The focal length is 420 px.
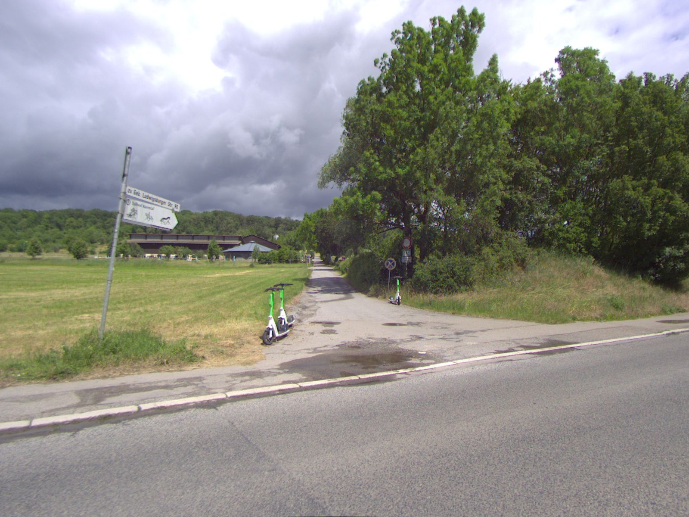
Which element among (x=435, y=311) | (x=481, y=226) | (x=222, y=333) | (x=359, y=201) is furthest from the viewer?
(x=359, y=201)

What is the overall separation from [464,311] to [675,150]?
12593 millimetres

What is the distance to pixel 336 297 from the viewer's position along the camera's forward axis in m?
19.4

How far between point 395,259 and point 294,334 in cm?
1479

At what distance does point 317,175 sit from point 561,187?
1765cm

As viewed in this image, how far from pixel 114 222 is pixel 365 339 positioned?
5516mm

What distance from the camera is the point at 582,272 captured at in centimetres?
1782

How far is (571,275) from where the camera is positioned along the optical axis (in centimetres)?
1778

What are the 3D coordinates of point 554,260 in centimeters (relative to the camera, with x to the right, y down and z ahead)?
(908, 10, 1850)

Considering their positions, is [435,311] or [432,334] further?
[435,311]

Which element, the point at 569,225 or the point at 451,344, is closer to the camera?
the point at 451,344

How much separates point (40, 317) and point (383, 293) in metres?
13.9

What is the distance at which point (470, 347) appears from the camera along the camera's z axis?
27.8 feet

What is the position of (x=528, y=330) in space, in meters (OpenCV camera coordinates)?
(4.56, 1.72, 10.60)

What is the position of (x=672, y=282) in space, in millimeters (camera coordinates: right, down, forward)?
(15503, 1111, 20320)

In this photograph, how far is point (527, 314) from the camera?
1319 cm

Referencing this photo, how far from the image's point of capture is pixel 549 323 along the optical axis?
11.8 metres

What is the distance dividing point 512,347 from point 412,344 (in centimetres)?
192

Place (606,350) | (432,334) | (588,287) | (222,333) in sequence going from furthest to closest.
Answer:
(588,287) → (432,334) → (222,333) → (606,350)

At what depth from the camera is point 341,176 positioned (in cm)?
3162

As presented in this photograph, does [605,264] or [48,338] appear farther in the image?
[605,264]

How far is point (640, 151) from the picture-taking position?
740 inches

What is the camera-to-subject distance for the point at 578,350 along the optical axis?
326 inches
